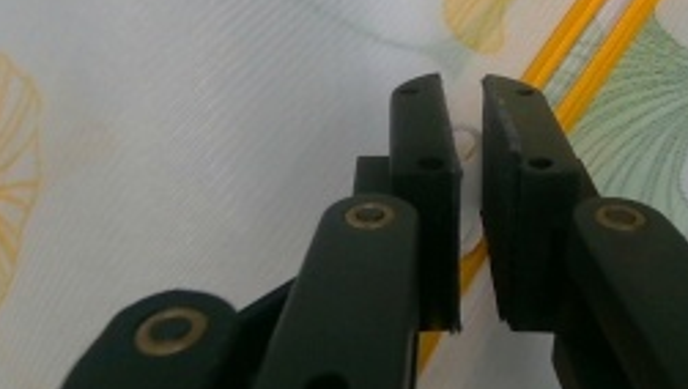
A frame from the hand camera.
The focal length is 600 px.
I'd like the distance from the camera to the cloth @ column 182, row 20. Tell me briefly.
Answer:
About 12.1 centimetres.
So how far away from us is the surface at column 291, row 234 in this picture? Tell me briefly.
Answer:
11.4 centimetres.
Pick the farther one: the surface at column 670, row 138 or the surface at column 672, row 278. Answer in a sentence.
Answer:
The surface at column 670, row 138, it's more distant.
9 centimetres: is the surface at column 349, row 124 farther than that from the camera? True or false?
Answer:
True
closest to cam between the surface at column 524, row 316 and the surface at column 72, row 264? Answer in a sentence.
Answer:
The surface at column 524, row 316 is closest.
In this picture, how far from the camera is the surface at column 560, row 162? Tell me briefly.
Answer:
Looks like 7.3 centimetres.
